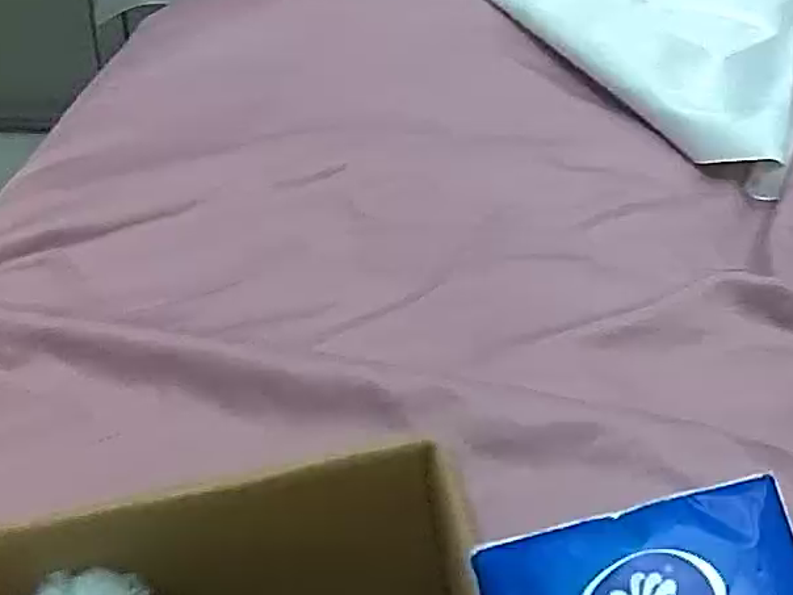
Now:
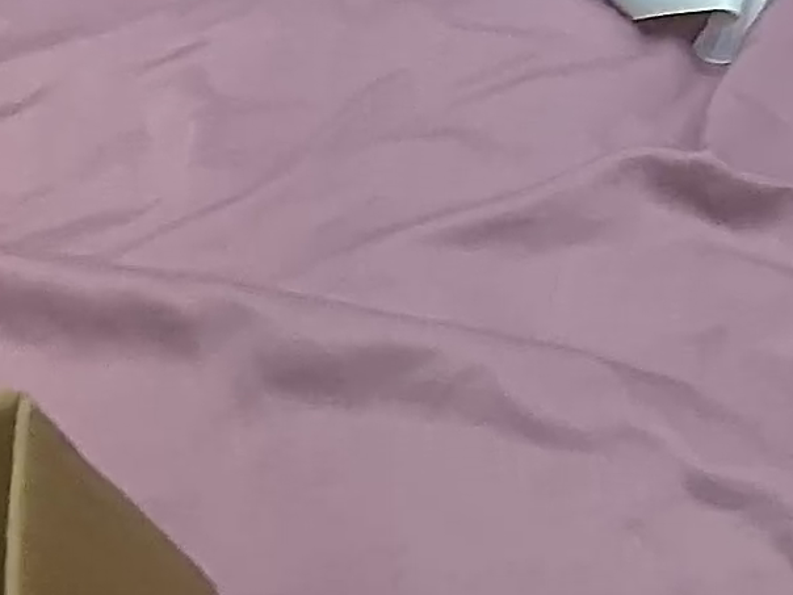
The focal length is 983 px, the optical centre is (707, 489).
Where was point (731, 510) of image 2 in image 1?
out of view
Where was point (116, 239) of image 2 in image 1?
[308, 332]
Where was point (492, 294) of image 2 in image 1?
[634, 384]
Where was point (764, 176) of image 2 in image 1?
out of view
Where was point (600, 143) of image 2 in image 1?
[690, 267]
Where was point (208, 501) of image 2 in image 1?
hidden
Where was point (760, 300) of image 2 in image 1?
out of view
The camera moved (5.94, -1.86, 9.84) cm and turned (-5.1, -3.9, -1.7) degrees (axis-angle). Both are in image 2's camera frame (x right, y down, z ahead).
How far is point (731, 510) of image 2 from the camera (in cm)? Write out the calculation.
Same point in image 1: out of view, so can't triangulate
Depth: about 23.7 cm
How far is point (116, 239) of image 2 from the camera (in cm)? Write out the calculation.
Same point in image 1: (308, 332)
Lens distortion: too large to triangulate
Depth: about 26.6 cm
